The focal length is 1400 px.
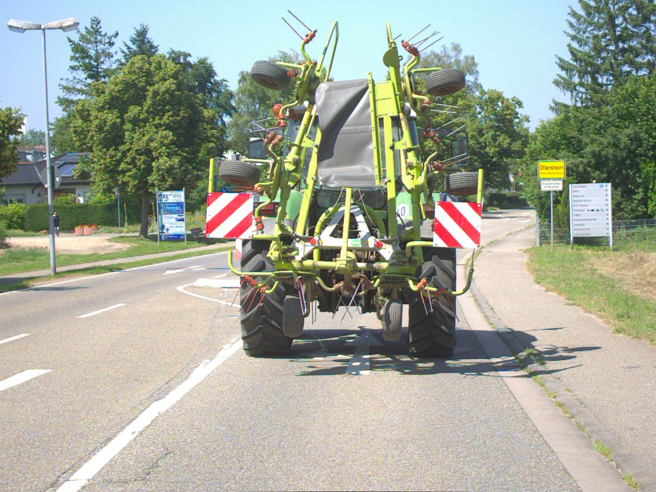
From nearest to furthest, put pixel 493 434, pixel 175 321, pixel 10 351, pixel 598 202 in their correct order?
pixel 493 434 → pixel 10 351 → pixel 175 321 → pixel 598 202

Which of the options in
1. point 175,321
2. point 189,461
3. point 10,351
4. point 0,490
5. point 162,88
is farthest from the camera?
point 162,88

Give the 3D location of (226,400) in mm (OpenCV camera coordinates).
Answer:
(-858, 1295, 11865)

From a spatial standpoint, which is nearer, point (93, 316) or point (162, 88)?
point (93, 316)

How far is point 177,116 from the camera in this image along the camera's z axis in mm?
72551

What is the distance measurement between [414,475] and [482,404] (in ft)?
11.0

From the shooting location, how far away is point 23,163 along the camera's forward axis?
1386 inches

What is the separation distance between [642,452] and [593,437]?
32.4 inches

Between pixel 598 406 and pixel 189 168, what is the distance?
60.4 m

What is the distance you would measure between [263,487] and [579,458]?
7.28 feet

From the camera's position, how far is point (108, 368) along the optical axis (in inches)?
561

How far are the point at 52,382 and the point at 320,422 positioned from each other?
348 cm

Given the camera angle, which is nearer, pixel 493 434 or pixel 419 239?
pixel 493 434

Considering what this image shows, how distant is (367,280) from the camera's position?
14803mm

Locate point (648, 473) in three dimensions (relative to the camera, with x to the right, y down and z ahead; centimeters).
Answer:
(190, 135, 833)

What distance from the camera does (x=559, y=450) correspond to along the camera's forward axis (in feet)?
30.6

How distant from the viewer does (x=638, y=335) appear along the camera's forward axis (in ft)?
54.8

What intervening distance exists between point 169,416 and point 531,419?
9.17 ft

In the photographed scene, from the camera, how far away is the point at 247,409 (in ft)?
37.3

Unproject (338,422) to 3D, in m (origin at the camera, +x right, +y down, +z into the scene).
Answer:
(0.08, 1.32, 10.59)

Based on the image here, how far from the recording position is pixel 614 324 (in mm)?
18537

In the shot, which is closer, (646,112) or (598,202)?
(598,202)

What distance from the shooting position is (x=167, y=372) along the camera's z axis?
13862 mm
